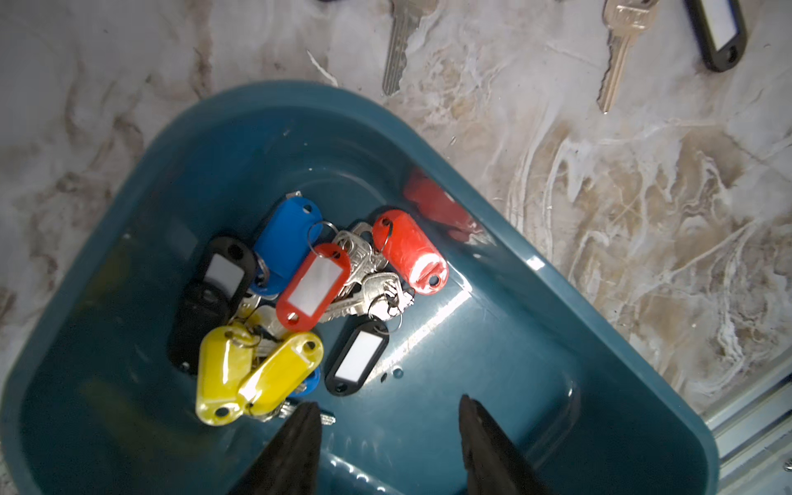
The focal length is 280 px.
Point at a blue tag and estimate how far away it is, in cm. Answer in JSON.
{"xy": [281, 248], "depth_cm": 12.9}
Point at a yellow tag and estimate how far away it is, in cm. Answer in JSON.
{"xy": [293, 361], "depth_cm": 14.0}
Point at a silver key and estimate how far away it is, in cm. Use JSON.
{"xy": [628, 16], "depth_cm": 13.2}
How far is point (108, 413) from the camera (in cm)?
10.2
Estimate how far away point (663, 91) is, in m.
0.142
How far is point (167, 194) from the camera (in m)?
0.077
